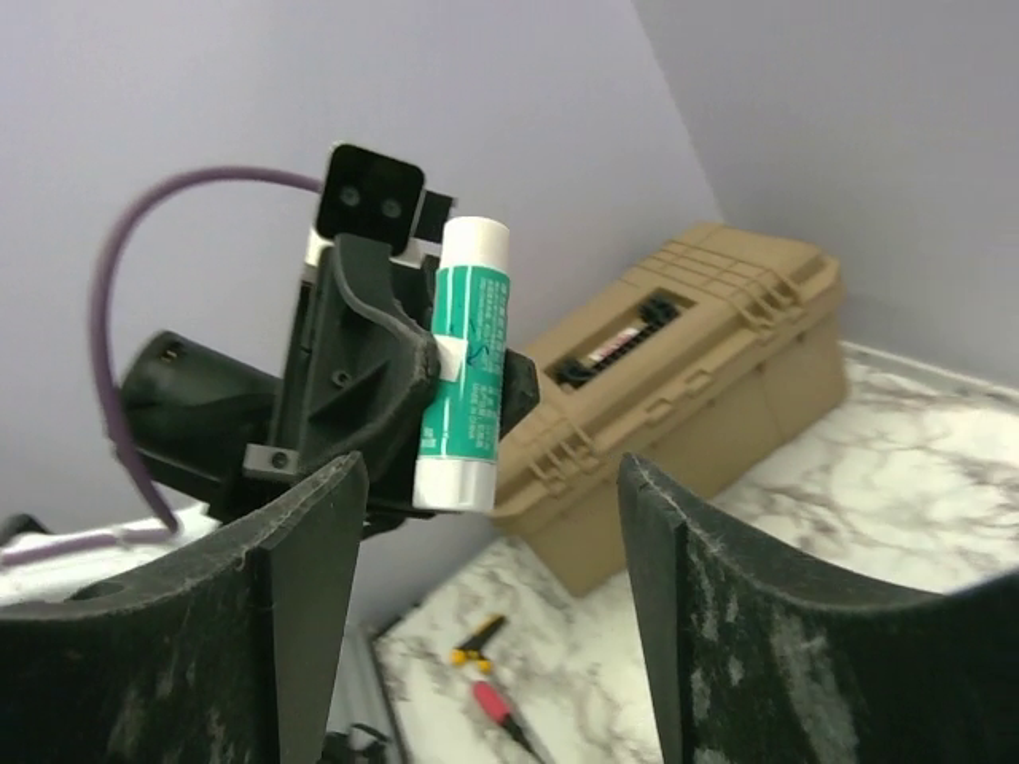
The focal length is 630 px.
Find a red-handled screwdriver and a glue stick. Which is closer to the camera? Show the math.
Red-handled screwdriver: at (497, 709), depth: about 64.1 cm
Glue stick: at (457, 452), depth: about 14.1 cm
Comparison: 14.1 < 64.1
Answer: glue stick
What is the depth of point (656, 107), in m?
0.795
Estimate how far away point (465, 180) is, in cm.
73.4
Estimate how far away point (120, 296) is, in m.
0.633
